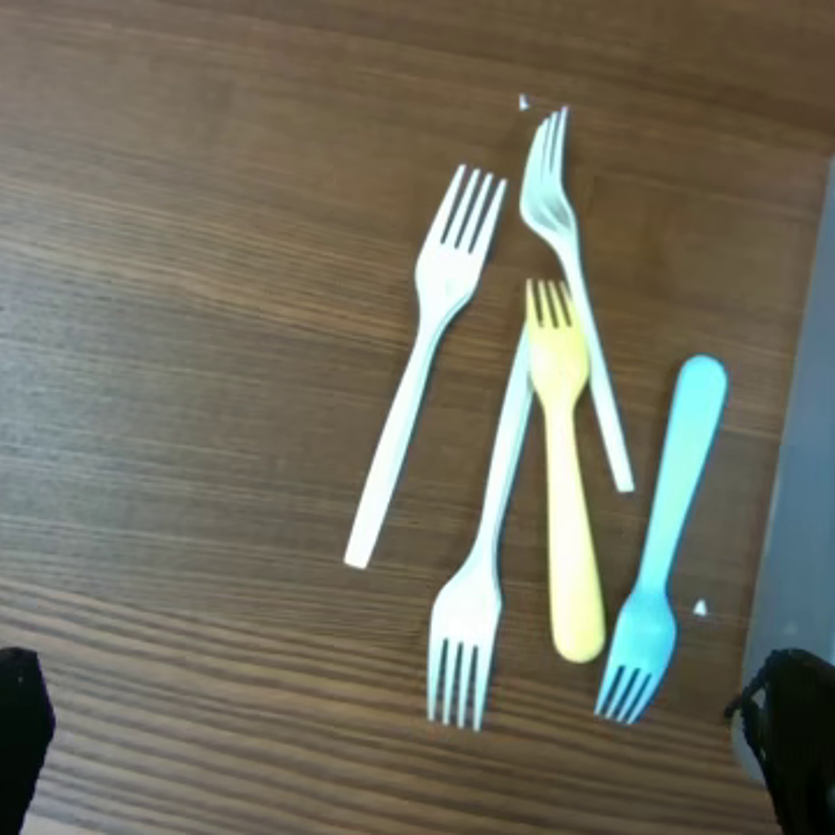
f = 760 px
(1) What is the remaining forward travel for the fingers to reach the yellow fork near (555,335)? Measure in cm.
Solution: 23.0 cm.
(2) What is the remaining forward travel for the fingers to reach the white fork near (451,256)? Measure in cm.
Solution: 24.7 cm.
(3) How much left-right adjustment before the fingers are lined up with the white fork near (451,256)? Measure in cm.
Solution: Right by 1.8 cm.
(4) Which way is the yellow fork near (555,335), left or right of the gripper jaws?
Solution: Right.
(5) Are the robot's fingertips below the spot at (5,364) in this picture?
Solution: Yes.
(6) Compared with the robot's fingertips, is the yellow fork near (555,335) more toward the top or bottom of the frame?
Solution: Top.
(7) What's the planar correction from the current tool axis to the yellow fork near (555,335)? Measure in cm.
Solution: Right by 6.2 cm, down by 3.6 cm.
